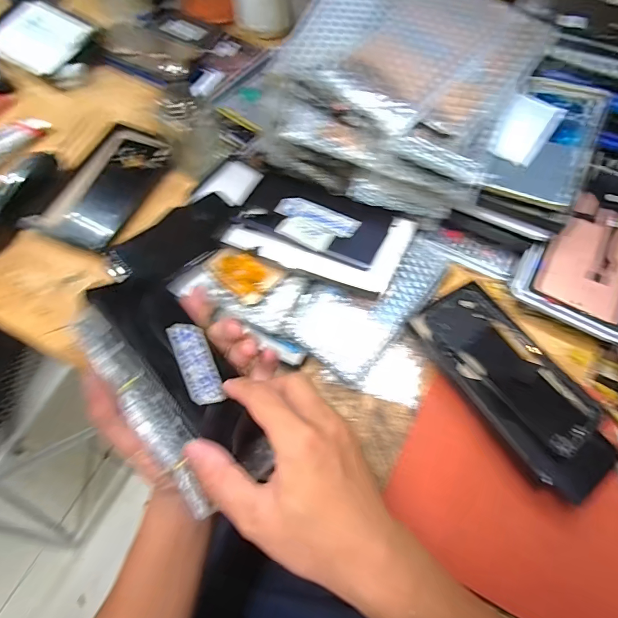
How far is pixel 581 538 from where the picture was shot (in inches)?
11.76

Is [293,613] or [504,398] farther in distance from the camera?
[293,613]

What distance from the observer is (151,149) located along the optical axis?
0.495m

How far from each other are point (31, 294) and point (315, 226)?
0.303 metres

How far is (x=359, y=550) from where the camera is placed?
0.222 m

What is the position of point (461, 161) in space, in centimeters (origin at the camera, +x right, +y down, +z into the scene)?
(12.3, -11.8, 31.4)

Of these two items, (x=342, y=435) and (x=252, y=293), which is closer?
(x=342, y=435)

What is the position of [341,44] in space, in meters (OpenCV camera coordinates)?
(0.028, -0.226, 0.339)

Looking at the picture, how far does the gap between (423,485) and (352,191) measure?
265mm

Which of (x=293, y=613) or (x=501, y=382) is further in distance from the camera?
(x=293, y=613)

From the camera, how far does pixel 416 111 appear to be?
31.2cm

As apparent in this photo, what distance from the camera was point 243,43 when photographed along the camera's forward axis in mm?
555

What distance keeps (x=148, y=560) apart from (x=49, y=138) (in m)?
0.485

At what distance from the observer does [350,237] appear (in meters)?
0.385

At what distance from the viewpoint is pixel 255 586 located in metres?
0.435

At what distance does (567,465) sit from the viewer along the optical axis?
30.7cm

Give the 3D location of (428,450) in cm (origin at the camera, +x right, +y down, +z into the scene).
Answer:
(10.3, 12.2, 33.5)

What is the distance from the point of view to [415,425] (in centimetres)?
35.0

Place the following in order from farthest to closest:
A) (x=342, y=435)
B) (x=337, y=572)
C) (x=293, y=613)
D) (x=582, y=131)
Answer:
1. (x=293, y=613)
2. (x=582, y=131)
3. (x=342, y=435)
4. (x=337, y=572)

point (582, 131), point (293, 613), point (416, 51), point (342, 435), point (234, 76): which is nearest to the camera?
point (342, 435)

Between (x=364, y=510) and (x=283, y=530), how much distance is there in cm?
4.9

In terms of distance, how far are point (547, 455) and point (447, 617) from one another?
15.7cm

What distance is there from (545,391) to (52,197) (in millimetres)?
552
